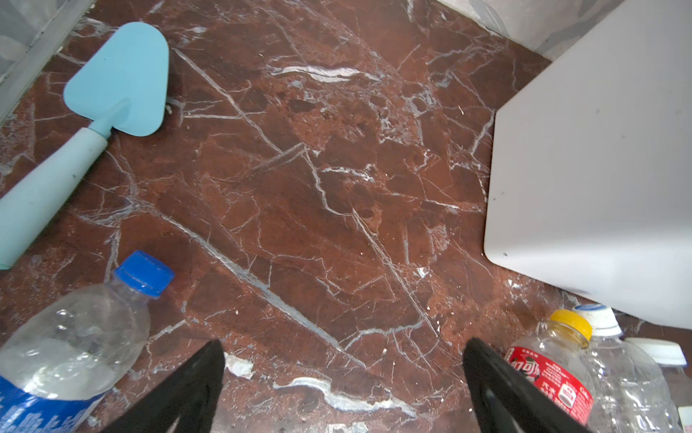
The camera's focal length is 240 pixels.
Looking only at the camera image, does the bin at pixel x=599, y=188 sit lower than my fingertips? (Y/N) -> N
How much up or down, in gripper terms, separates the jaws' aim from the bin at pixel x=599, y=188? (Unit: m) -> up: 0.03
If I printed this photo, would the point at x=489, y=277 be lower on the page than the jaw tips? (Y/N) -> N
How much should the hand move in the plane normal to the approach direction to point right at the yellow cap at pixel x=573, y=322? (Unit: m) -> right: 0.22 and down: 0.10
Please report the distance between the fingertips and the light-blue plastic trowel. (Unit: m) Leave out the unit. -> 0.27
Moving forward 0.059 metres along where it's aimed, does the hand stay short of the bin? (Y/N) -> Y
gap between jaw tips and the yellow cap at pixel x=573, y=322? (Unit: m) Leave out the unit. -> 0.26
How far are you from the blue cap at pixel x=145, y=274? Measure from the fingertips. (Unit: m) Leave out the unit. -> 0.15
